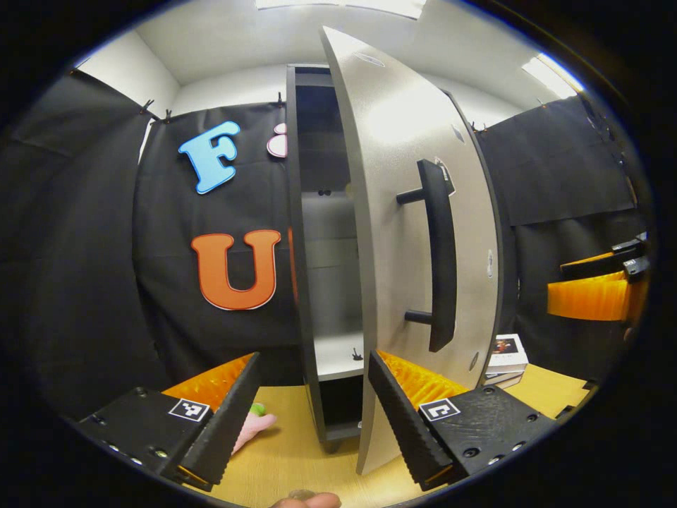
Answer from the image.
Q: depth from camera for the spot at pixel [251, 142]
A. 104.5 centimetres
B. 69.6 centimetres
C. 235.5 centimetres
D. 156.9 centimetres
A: B.
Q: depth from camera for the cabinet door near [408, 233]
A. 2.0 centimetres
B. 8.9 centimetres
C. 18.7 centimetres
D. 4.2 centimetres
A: C.
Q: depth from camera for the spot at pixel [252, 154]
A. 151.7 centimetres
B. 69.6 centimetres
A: B.
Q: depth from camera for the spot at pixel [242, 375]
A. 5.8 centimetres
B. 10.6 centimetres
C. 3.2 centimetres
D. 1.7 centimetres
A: B.
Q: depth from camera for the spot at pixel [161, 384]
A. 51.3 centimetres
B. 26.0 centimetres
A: A.
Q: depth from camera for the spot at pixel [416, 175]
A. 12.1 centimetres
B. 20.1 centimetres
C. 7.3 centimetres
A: B.
